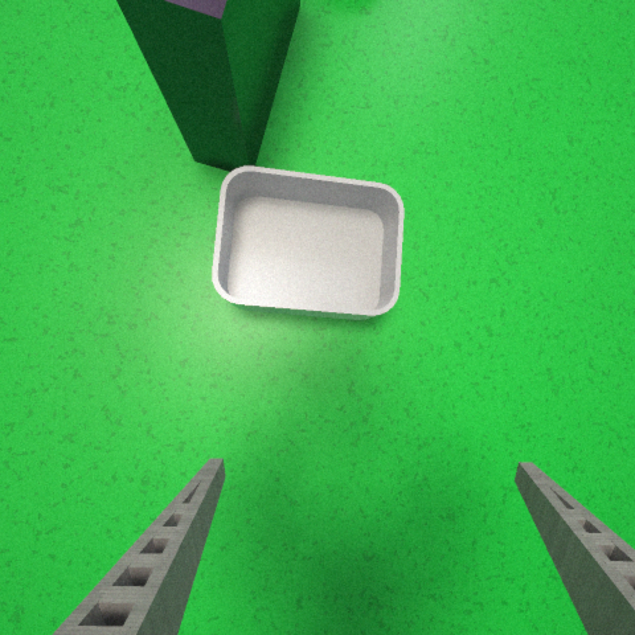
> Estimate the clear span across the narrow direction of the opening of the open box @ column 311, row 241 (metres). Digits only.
0.061
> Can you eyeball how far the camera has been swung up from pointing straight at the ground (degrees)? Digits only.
7
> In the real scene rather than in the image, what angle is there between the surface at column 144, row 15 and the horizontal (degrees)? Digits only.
90
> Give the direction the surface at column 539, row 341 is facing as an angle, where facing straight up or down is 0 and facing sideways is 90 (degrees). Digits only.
0
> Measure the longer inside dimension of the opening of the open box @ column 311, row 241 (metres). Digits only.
0.084
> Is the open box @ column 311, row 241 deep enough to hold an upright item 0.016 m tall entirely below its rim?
yes
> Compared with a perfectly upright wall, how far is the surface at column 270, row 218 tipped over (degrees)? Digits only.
90
